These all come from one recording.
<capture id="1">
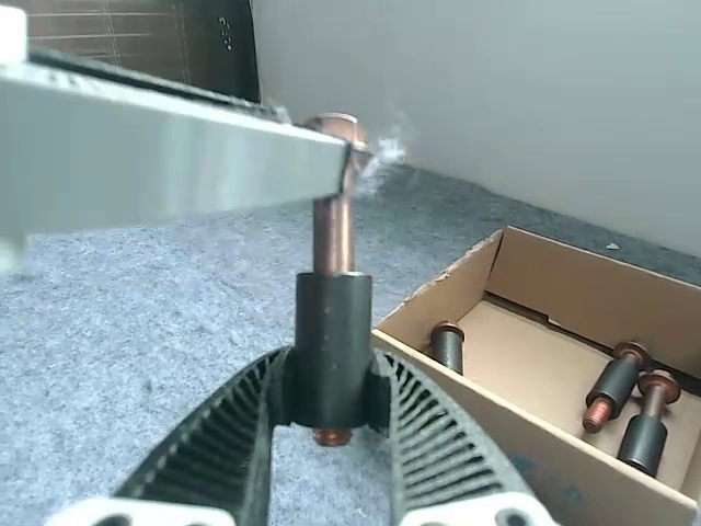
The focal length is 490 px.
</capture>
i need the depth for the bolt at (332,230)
0.116 meters
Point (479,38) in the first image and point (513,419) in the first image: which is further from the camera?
point (479,38) in the first image
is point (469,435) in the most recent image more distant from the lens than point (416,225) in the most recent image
no
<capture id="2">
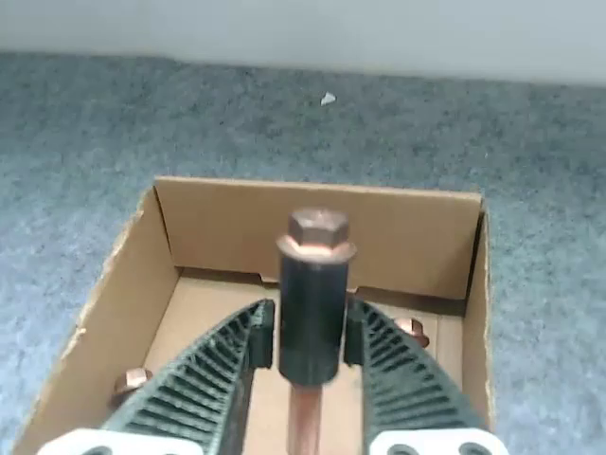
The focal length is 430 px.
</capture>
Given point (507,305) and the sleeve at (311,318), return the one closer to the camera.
the sleeve at (311,318)
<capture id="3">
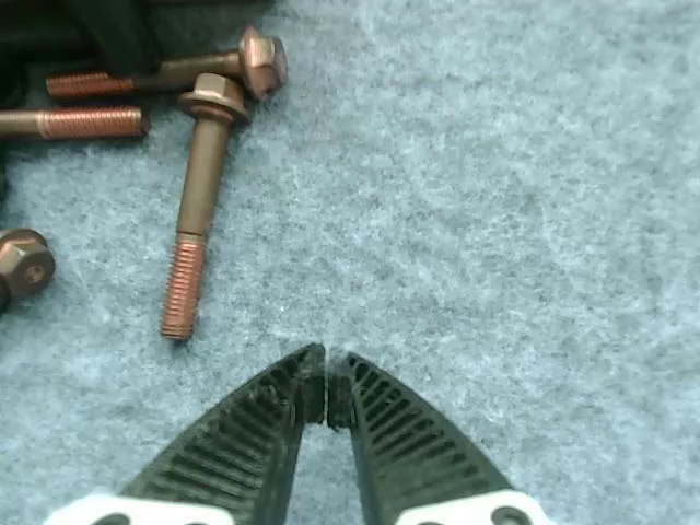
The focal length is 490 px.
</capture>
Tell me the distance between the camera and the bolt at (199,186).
0.138 meters
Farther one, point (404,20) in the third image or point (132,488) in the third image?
point (404,20) in the third image
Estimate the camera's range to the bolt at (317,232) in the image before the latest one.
0.098 meters
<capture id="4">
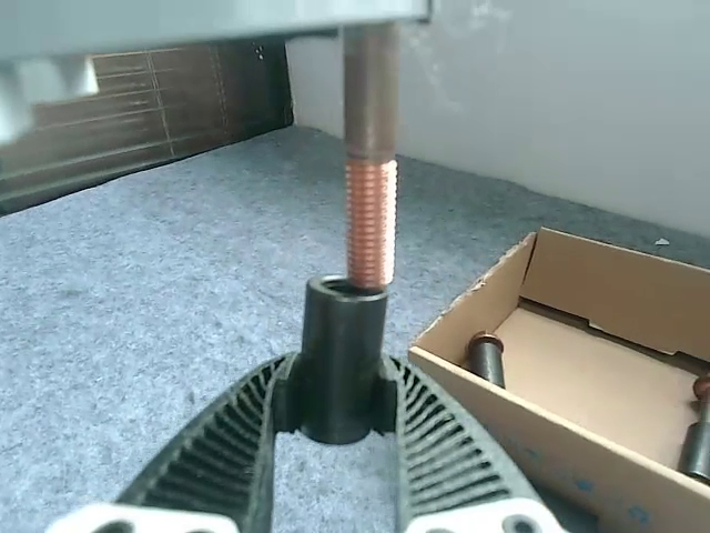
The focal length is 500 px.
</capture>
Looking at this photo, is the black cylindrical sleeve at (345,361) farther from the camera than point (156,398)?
no
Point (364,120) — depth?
0.098 meters
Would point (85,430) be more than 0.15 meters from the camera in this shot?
yes
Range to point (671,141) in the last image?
0.408 meters
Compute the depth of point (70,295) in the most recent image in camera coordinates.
0.399 meters
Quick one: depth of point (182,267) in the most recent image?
0.427 meters
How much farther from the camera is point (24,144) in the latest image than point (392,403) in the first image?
0.460 meters
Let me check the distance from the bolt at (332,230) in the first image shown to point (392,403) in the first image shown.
0.041 meters
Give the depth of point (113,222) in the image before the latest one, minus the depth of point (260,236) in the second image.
-0.055 meters
